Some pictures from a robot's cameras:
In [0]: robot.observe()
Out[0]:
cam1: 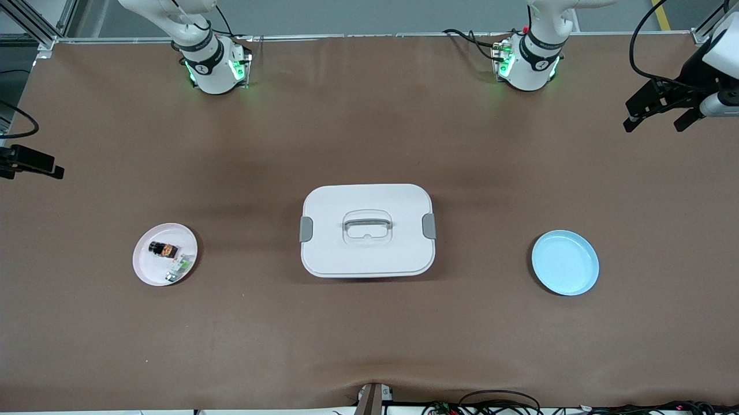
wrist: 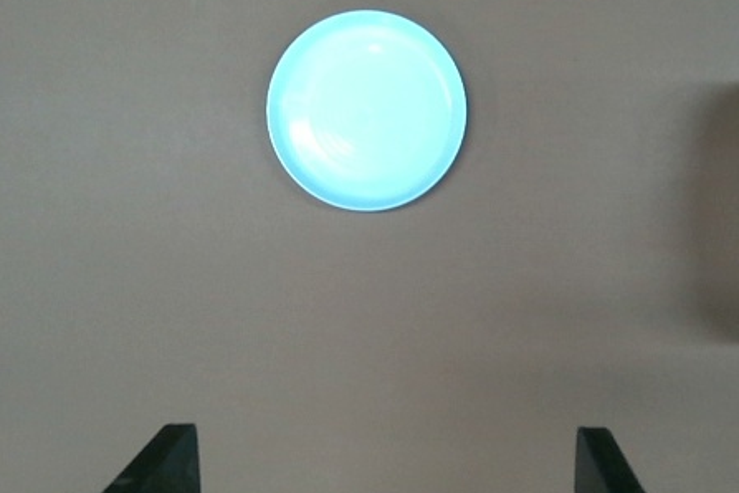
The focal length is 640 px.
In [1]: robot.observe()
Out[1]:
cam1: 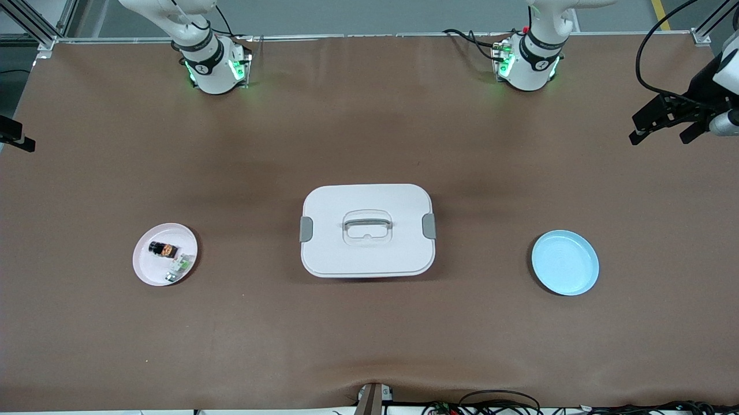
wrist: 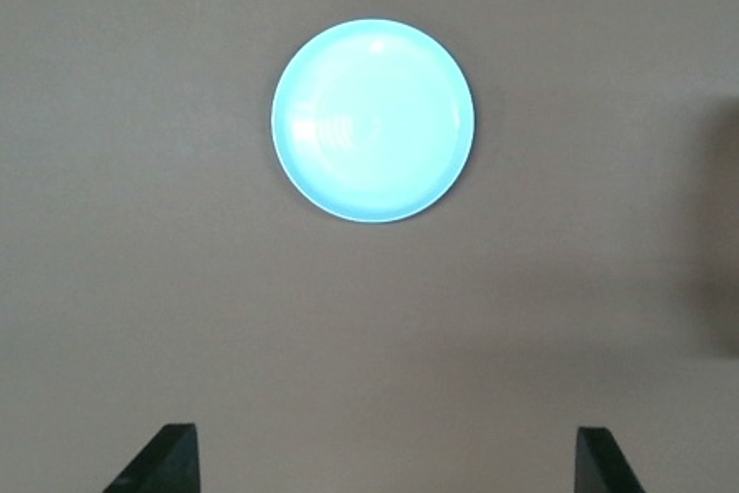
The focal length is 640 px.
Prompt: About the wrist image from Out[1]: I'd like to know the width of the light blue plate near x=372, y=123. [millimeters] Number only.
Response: 187

